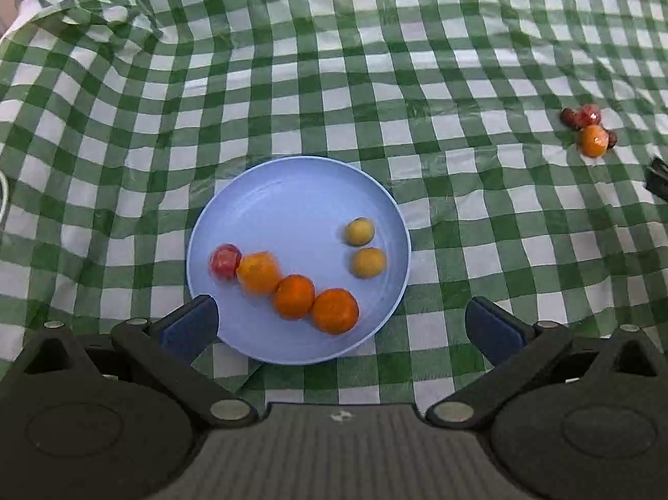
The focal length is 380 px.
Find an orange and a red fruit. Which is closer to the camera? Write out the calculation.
Orange: pixel (594, 140), depth ≈ 38.2 cm
Red fruit: pixel (225, 260), depth ≈ 32.1 cm
Depths: 32.1 < 38.2
Closer to the camera: red fruit
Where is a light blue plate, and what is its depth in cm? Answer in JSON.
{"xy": [299, 193], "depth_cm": 37.6}
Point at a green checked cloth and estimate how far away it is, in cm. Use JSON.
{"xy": [406, 18], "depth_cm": 49.8}
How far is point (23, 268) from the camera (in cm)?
24.4
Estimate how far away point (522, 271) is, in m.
0.32
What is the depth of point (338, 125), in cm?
42.8
